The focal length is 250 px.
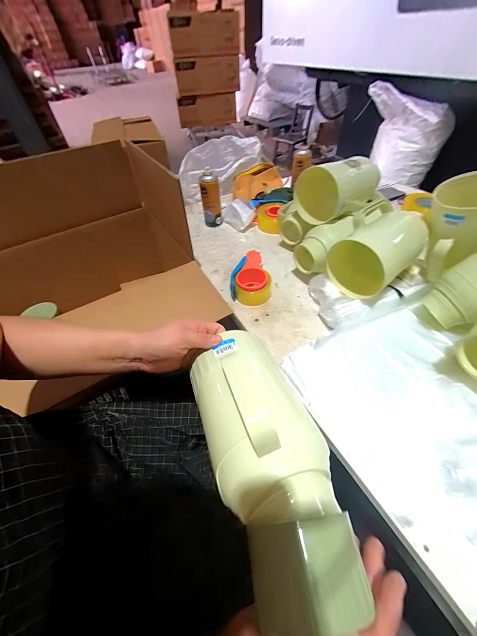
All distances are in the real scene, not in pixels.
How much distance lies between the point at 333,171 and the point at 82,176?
0.96 m

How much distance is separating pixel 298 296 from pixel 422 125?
1.81 meters

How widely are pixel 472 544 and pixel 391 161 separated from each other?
6.993 ft

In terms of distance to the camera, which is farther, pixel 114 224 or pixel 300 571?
pixel 114 224

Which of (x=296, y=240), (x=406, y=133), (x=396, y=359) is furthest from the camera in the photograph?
(x=406, y=133)

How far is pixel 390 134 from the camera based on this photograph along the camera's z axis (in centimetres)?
174.7

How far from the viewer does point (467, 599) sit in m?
0.31

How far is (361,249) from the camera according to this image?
20.55 inches

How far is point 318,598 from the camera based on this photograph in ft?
0.56

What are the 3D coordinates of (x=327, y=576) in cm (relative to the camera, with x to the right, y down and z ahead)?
(6.4, 18.6, 17.9)

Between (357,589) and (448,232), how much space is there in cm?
62.0

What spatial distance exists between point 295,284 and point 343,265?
0.505ft

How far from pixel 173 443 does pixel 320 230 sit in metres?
0.60

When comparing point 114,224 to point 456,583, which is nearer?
point 456,583

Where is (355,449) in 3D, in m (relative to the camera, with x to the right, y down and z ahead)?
(0.195, 0.220, 0.414)

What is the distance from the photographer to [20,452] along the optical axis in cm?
24.0

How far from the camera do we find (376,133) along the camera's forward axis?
1797mm

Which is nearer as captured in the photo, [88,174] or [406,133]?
[88,174]

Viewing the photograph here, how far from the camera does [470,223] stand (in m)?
0.50

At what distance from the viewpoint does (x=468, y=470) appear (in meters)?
0.34

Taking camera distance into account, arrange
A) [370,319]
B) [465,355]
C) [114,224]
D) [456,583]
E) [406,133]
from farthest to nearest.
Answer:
[406,133], [114,224], [370,319], [465,355], [456,583]

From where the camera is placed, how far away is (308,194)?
68.2 centimetres

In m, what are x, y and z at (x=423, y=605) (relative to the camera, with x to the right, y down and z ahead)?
(0.403, 0.626, 0.540)
